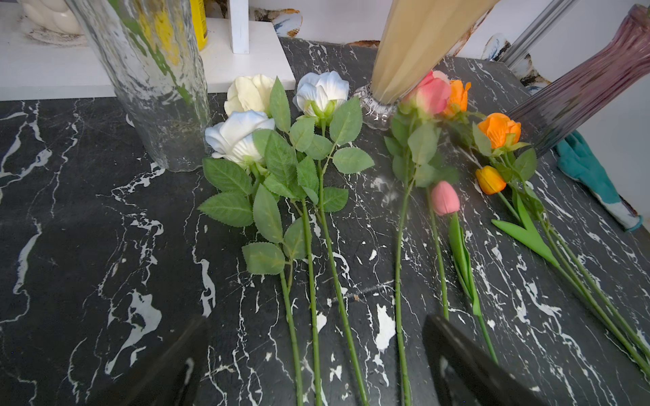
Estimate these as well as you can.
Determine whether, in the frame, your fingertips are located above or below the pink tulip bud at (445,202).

In the frame, the fingertips are below the pink tulip bud at (445,202).

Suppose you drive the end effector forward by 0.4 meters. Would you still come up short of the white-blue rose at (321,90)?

No.

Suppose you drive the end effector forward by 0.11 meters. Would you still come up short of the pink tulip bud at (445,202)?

Yes.

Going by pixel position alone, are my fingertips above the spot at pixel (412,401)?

Yes.

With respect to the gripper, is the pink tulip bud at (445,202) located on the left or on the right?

To line up with the pink tulip bud at (445,202), the gripper must shift right.

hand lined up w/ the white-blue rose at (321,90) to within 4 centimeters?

No.

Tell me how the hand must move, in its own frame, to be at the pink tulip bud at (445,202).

Measured from the fingertips in the gripper's own frame, the pink tulip bud at (445,202) lies 0.176 meters to the right, 0.058 meters down and 0.214 meters forward.

